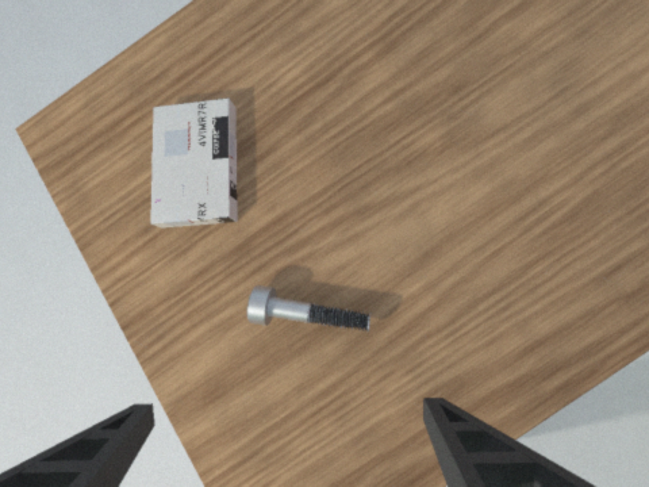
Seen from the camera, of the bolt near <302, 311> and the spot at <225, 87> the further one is the spot at <225, 87>.
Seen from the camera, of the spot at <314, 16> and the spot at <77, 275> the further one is the spot at <77, 275>.
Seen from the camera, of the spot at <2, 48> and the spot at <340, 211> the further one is the spot at <2, 48>.
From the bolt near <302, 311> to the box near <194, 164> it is twenty centimetres.
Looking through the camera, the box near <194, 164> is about forty-three centimetres away.
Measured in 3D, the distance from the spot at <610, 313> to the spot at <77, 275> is one hundred forty-two centimetres.
